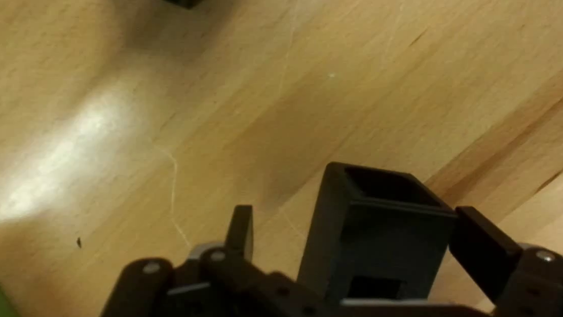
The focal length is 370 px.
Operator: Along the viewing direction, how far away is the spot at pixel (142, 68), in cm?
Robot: 15.2 centimetres
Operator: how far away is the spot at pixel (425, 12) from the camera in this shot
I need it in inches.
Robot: 6.1 inches
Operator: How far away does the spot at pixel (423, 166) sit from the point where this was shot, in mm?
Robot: 178 millimetres
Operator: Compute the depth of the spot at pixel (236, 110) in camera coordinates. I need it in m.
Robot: 0.161 metres
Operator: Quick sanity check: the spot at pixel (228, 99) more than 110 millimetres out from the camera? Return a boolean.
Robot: true
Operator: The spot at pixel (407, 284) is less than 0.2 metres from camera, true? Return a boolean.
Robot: true
